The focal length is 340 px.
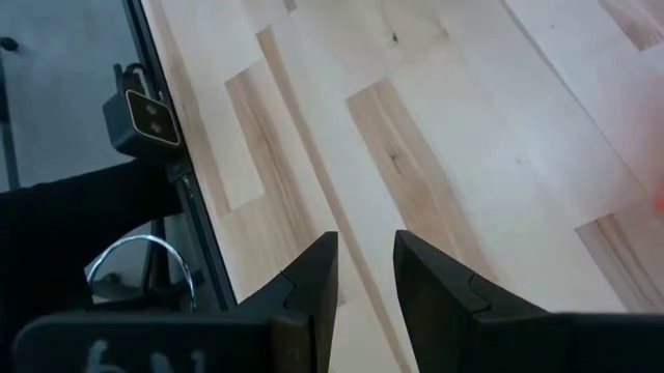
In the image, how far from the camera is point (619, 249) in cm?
19.1

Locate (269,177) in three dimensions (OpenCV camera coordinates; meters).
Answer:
(-0.054, -0.009, 0.270)

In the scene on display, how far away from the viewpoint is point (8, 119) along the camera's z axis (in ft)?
6.328

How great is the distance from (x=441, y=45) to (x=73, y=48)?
7.602 ft

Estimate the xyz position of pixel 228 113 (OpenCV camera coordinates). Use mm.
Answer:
(-93, -66, 288)

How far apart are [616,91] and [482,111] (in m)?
0.077

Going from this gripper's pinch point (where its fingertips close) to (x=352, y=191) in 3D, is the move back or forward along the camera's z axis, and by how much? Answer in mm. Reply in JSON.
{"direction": "forward", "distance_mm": 138}

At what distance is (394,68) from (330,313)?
0.697ft

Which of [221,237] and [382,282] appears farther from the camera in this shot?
[221,237]

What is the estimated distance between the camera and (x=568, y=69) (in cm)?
21.4

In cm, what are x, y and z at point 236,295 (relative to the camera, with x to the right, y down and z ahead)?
(-7.9, 8.4, 26.3)

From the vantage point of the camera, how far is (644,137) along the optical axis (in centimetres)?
19.6

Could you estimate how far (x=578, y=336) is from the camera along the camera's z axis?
0.034 meters

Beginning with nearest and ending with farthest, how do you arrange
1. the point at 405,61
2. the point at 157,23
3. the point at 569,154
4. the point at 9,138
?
1. the point at 569,154
2. the point at 405,61
3. the point at 157,23
4. the point at 9,138

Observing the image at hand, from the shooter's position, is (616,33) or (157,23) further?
(157,23)

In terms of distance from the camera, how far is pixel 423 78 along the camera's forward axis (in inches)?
9.55

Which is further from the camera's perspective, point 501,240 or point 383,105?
point 383,105

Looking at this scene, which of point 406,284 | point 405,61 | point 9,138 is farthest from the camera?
point 9,138

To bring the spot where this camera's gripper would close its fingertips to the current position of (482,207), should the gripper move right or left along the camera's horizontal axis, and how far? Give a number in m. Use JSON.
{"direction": "right", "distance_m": 0.085}

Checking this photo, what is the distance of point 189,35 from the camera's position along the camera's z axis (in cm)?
31.7

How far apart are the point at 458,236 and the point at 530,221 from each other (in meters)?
0.045

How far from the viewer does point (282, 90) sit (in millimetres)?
277

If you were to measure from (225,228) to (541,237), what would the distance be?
0.228 m

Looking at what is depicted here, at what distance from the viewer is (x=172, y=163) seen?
30.0 cm

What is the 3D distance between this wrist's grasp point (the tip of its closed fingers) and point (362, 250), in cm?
13.2

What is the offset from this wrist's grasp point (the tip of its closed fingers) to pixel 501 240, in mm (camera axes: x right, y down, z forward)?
(94, 14, 103)

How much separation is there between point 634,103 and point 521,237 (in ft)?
0.344
